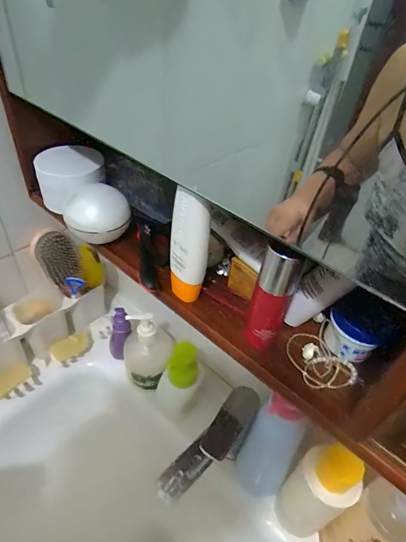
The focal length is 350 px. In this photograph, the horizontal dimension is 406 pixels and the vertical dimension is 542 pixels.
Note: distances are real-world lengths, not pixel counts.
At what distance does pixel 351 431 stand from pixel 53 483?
0.51 metres

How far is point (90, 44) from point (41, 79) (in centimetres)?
14.0

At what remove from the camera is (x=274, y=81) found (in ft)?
3.17

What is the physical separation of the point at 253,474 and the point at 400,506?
214 mm

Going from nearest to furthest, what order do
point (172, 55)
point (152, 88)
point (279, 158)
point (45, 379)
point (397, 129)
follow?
point (397, 129) → point (45, 379) → point (172, 55) → point (152, 88) → point (279, 158)

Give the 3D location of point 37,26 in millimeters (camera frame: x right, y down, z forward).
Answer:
(-230, -340, 490)

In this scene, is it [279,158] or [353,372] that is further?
[279,158]

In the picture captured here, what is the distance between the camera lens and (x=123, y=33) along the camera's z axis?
0.59m

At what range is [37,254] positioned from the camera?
548mm

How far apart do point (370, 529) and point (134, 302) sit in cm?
54.2

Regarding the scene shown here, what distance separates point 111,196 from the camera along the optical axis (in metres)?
0.40

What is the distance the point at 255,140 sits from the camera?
1.09m

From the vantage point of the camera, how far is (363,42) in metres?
1.64

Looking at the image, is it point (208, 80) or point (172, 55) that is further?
point (208, 80)

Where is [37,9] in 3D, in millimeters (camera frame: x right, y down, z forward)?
(-207, -326, 440)

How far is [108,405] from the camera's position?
2.056 feet

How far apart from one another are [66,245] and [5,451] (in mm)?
348

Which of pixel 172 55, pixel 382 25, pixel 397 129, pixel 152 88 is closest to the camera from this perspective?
pixel 397 129

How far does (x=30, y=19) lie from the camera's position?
1.515 ft

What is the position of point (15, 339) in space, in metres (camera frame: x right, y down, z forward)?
(-0.296, 0.108, 0.547)

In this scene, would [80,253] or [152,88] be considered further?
[152,88]

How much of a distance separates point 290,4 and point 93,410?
93.2cm

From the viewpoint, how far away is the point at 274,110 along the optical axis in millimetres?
1040
